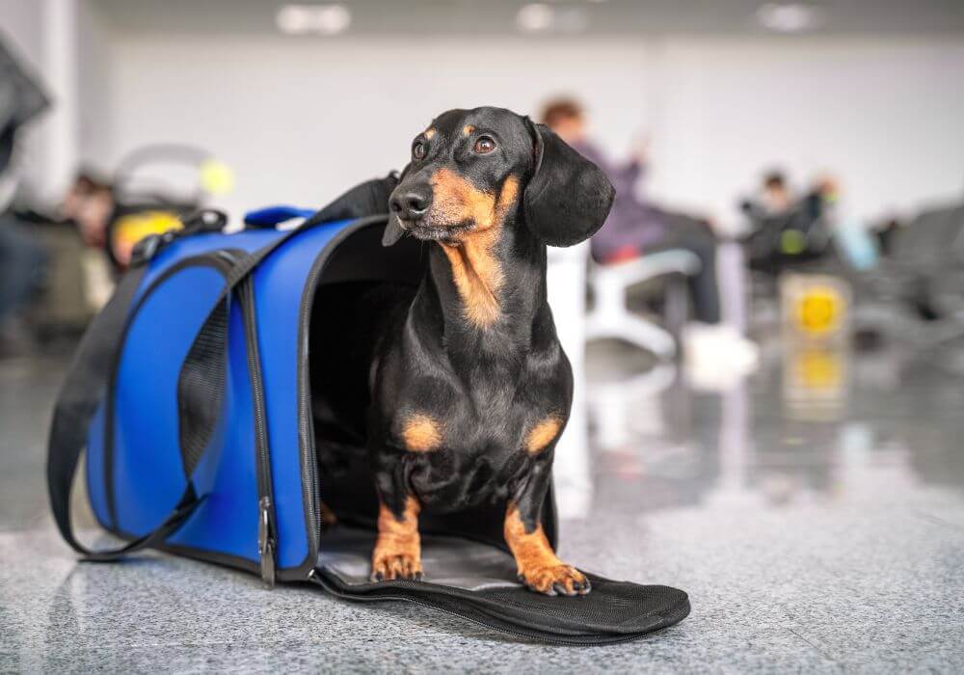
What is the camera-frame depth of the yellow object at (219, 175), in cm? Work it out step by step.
Opposite edges: (216, 159), (216, 195)
Physical span across the view ≈ 18.7 cm
Span in the image = 195 − 159 = 36 px
Focal length ≈ 1030 px
Depth = focal length × physical span ÷ span in the image = 1030 × 18.7 ÷ 36 = 535.0 cm
